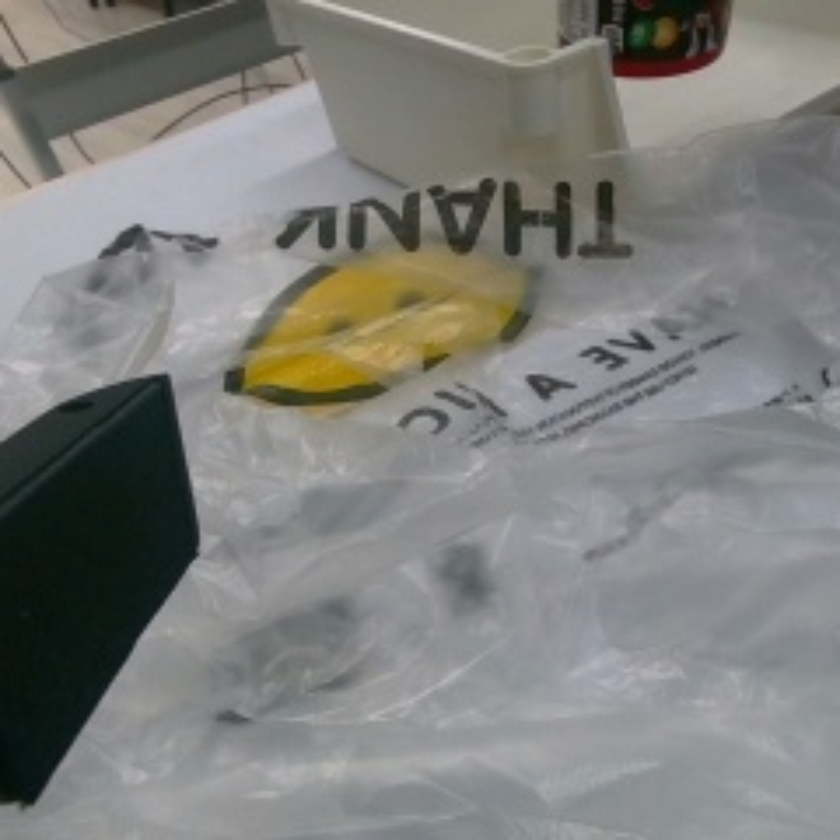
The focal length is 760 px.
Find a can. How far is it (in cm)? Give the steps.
Position in the image: (677, 43)
Endpoints: (561, 38), (726, 38)
Apparent span = 726 - 561 = 165 px
Physical span: about 6.0 cm
Depth = focal length * physical span / apparent span = 760 * 6.0 / 165 = 27.6 cm
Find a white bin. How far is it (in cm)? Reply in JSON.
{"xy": [456, 92], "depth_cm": 27.8}
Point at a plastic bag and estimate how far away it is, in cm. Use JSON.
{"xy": [568, 614], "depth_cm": 18.5}
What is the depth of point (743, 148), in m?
0.266
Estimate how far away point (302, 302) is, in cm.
25.7
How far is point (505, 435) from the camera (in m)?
0.228
